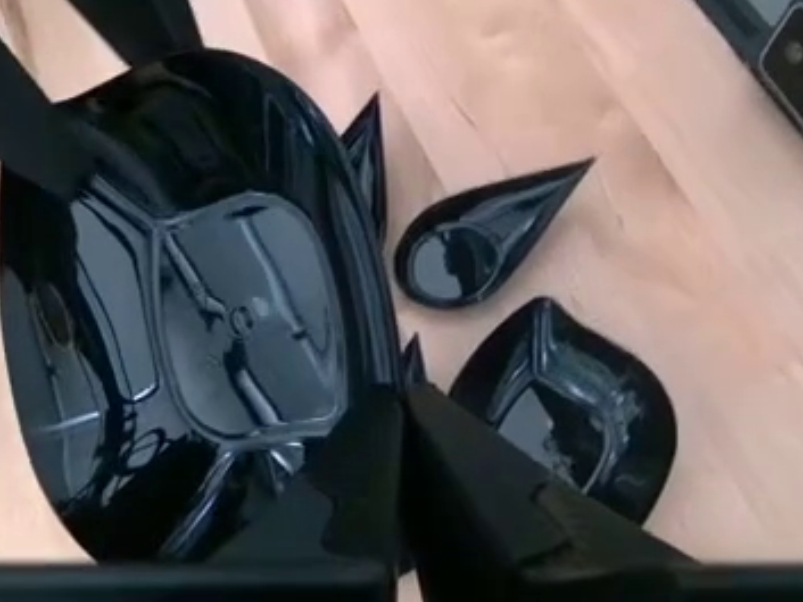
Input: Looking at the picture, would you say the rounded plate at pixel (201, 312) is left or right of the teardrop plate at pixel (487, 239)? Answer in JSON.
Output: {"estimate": "left"}
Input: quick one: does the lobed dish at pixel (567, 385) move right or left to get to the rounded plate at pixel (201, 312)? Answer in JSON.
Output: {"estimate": "left"}
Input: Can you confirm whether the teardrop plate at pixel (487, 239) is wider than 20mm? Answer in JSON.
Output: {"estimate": true}
